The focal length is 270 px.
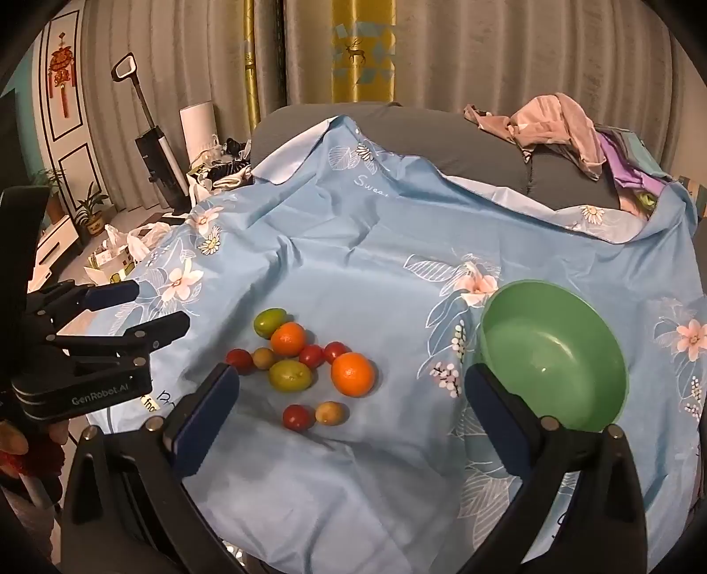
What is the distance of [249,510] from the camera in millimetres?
170

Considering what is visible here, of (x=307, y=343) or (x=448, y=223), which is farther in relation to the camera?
(x=448, y=223)

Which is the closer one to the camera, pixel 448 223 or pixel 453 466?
pixel 453 466

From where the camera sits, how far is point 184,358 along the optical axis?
0.955 ft

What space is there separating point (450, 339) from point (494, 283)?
0.154m

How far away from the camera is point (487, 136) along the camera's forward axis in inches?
20.34

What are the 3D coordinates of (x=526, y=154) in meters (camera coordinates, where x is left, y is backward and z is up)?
(-0.405, -0.488, 0.318)

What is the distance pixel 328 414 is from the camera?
0.234 meters

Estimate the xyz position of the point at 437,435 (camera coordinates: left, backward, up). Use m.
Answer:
(-0.074, -0.209, -0.131)

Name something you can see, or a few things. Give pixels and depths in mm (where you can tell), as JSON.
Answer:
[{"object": "wrinkled light-blue flowered cloth", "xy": [354, 247], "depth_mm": 404}, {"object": "round green plastic bowl", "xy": [610, 336]}]

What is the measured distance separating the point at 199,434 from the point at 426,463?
190 millimetres

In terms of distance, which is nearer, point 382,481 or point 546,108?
point 382,481

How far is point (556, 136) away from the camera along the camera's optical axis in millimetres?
406

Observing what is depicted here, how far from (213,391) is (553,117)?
75.9 centimetres

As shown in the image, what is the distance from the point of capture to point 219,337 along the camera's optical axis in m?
0.296

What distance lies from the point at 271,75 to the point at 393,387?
3.946ft

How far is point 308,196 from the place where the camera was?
0.582 meters

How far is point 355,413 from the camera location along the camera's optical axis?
0.838 ft
